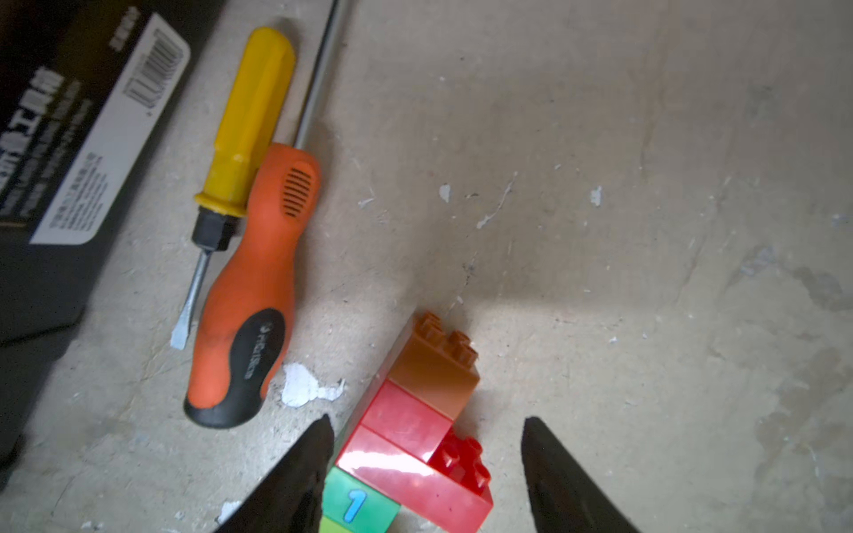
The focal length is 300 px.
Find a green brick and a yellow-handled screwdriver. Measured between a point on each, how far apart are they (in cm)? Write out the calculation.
Green brick: at (365, 511), depth ≈ 12.1 cm
Yellow-handled screwdriver: at (268, 63), depth ≈ 11.8 cm
Offset across the image ≈ 17.1 cm
Depth offset = 12.1 - 11.8 = 0.3 cm
Total distance = √(offset across the image² + depth offset²) = √(17.1² + 0.3²) = 17.1 cm
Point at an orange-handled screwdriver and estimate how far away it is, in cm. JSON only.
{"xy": [247, 315], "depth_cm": 11.2}
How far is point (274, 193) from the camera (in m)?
0.114
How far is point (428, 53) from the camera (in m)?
0.134
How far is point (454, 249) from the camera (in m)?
0.142
